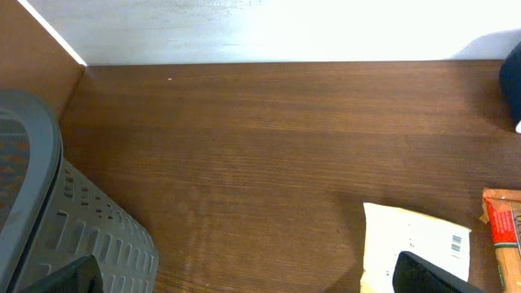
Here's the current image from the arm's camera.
camera-to-grey perforated plastic basket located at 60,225 distance (metres) ... 0.22
lateral correction for the pale snack bag located at 402,230 ... right
sideways offset of the grey perforated plastic basket from fingertips (metres) ... left: 0.14
the pale snack bag located at 402,230 z distance from camera (metres) ... 0.35
